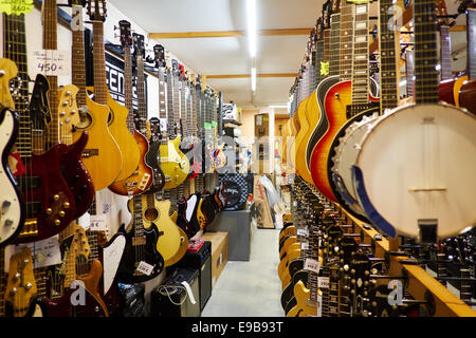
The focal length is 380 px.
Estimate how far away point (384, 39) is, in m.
1.345
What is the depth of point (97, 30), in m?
1.868
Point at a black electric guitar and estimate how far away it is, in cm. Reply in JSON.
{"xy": [140, 248], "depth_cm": 217.1}
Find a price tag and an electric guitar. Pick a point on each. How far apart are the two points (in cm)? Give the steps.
Price tag: at (52, 62), depth ~ 146.1 cm
Electric guitar: at (139, 130), depth ~ 220.8 cm
Gap across the image ~ 23.0 cm
Depth gap = 220.8 - 146.1 = 74.7 cm
Total distance = sqrt(gap across the image**2 + depth gap**2) = sqrt(23.0**2 + 74.7**2) = 78.2 cm
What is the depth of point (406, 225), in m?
1.101
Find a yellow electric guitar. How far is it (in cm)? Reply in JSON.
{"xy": [163, 226], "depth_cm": 240.7}
